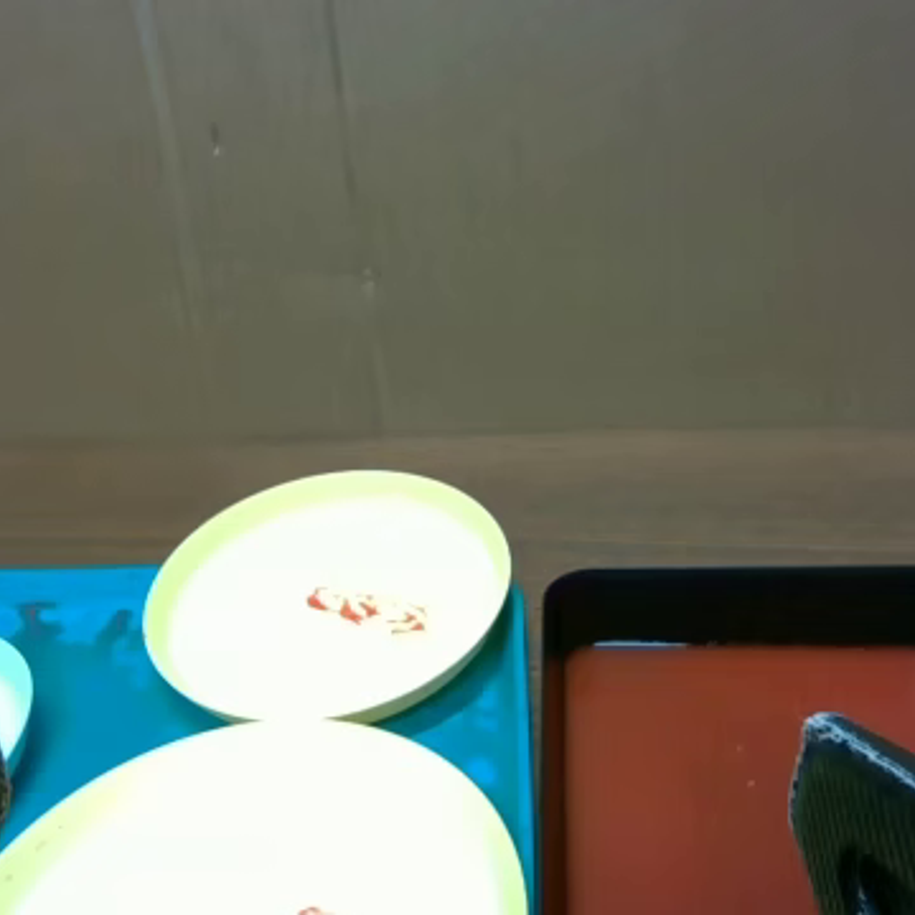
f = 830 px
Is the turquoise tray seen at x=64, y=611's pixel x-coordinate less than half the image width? yes
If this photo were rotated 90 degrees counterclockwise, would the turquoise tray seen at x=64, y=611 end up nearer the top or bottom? bottom
